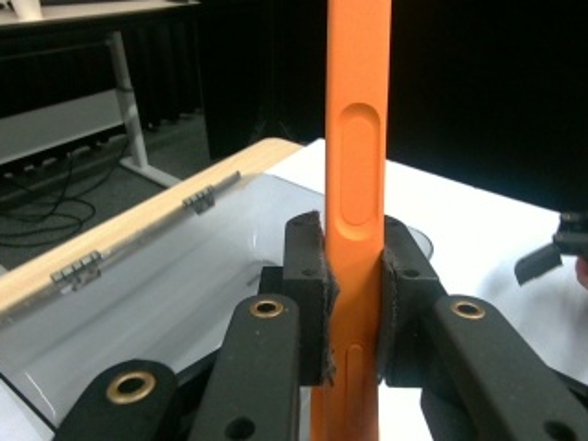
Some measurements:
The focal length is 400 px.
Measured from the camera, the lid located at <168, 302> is 354mm away.
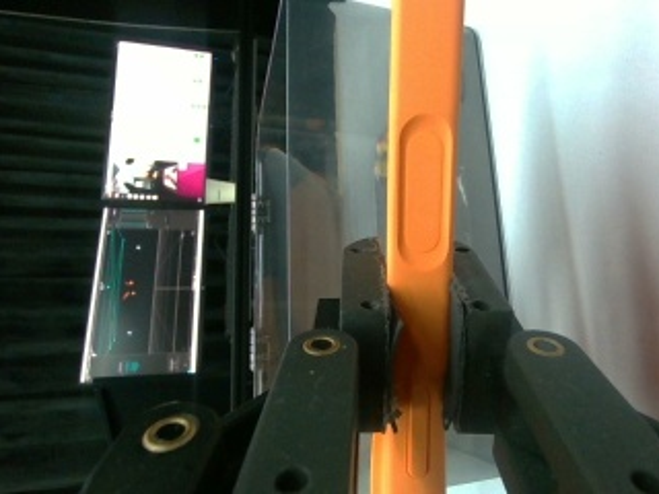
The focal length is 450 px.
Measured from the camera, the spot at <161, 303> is 1746mm away.
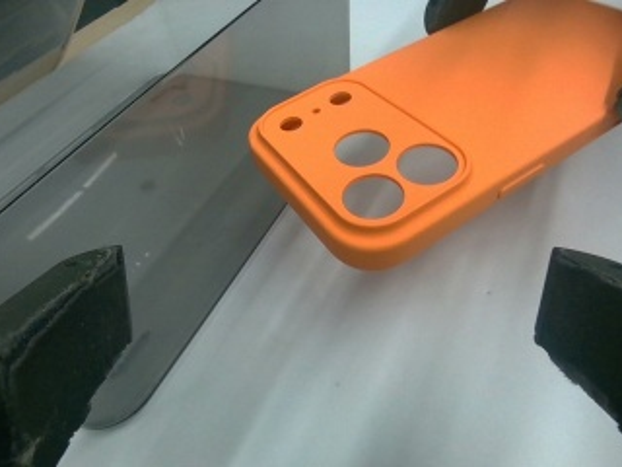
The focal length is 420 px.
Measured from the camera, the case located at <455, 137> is 130mm away.
